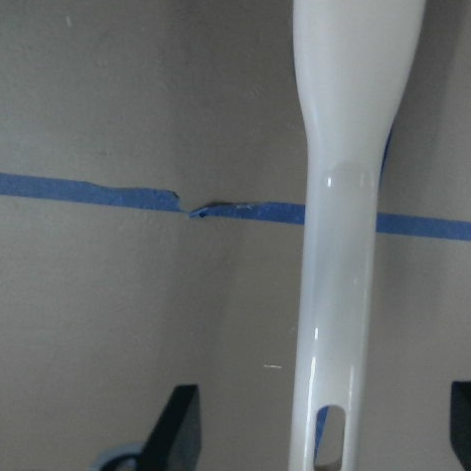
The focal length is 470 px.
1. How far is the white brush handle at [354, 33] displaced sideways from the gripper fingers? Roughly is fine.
Right: 7 millimeters.
